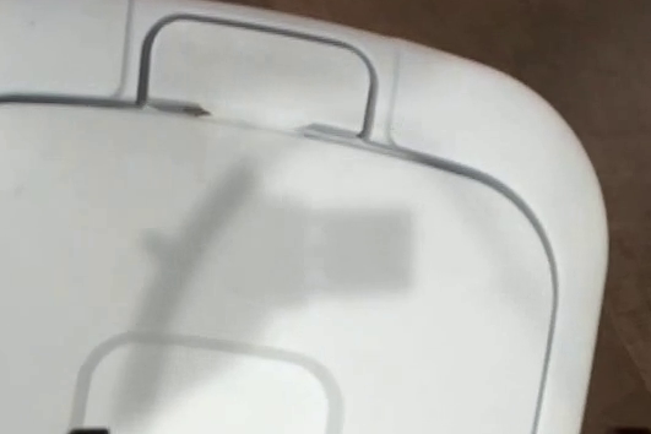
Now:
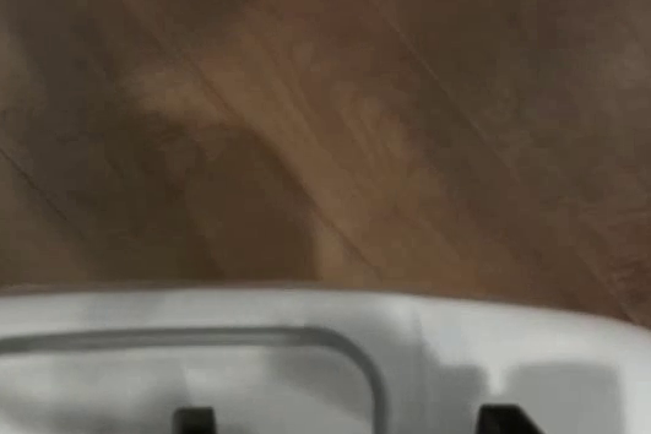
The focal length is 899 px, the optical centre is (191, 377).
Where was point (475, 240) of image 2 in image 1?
hidden
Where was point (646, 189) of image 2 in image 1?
[608, 154]
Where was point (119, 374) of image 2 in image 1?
[241, 43]
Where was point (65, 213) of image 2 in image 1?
hidden
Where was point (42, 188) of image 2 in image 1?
hidden
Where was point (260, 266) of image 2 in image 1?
hidden
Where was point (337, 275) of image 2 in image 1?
hidden
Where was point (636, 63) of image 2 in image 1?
[617, 47]
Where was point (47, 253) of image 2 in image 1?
hidden
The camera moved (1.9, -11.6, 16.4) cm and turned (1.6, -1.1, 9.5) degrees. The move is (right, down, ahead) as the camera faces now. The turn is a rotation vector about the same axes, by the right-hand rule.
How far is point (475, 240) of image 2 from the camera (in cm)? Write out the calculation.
Match in image 1: hidden, so can't triangulate
Depth ≈ 77.1 cm
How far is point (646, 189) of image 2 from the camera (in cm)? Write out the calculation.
Match in image 1: (608, 154)
Lens distortion: small
With the camera's turn undone = (608, 154) rotated by (-1.6, 1.1, -9.5) degrees = (585, 111)
Shift in y = 111 - 189 = -78 px
Pixels from centre = 111 - 377 = -266 px
Depth = (focal length × move down - pixels from centre × move ahead) / shift = (899 × (-11.6) - (-266) × 16.4) / (-78) = (-10428.4 - (-4362.4)) / (-78) = -6066 / (-78) = 77.8 cm
